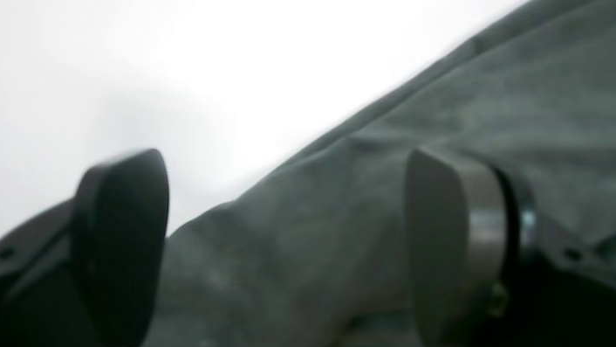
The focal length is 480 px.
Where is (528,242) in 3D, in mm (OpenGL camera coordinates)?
(35, -11, -76)

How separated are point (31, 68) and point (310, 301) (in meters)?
0.183

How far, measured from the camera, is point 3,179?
24.1 centimetres

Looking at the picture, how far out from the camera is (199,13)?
0.640 feet

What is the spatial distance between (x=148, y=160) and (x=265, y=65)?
88mm

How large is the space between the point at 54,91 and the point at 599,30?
0.223 meters

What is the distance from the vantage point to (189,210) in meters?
0.192

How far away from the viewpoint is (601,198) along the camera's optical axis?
0.134 meters

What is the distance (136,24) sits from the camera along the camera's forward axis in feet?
0.683

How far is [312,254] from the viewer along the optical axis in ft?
0.539

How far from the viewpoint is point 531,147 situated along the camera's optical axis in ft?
0.468

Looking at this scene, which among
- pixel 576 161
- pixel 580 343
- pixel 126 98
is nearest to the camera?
pixel 580 343

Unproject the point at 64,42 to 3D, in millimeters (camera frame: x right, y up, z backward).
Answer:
(-115, 61, -226)

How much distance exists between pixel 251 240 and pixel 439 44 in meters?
0.093

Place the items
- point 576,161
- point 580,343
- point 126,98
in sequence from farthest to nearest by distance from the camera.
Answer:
point 126,98 → point 576,161 → point 580,343

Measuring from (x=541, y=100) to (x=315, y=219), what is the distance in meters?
0.080

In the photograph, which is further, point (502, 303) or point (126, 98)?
point (126, 98)

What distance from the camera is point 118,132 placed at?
0.210m

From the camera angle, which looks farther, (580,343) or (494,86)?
(494,86)

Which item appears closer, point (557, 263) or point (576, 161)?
point (557, 263)

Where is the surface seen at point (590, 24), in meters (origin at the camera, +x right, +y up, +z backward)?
(0.081, 0.042, -0.140)

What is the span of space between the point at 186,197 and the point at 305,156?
56 millimetres

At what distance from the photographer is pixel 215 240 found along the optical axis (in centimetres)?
17.8
